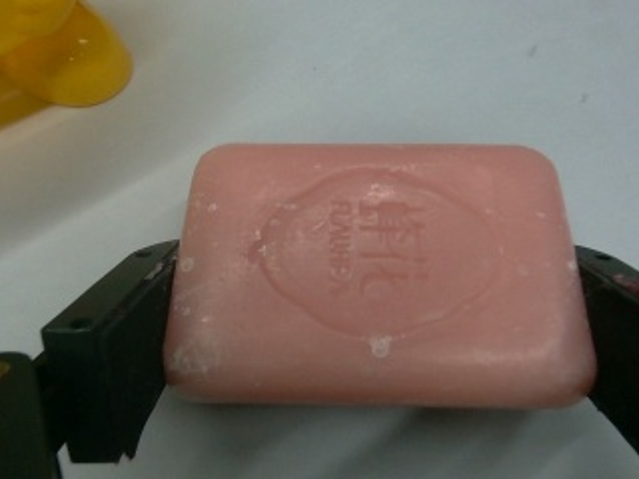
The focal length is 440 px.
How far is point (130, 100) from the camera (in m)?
0.132
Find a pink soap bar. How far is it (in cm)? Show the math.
Pixel: (378, 282)
Endpoints: (176, 276), (578, 276)
Size in the image = 578 − 176 = 402 px
Actual size ≈ 7.0 cm
Distance = focal length × actual size / size in the image = 440 × 7.0 / 402 = 7.7 cm
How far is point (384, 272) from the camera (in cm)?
7.3
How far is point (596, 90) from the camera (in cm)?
13.0
